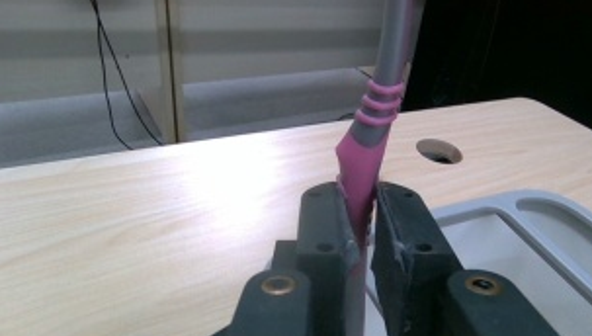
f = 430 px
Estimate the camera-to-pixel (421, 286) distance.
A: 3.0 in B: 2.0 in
A
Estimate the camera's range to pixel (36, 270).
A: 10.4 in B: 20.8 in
A
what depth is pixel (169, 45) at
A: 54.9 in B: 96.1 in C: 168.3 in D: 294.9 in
A
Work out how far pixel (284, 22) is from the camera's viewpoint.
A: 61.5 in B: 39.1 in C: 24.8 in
A
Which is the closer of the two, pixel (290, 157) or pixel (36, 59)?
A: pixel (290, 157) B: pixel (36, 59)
A
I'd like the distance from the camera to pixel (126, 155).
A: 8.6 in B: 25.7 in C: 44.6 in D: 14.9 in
D
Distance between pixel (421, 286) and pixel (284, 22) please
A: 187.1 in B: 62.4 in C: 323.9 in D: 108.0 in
B
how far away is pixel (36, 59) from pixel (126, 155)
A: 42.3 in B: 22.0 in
A
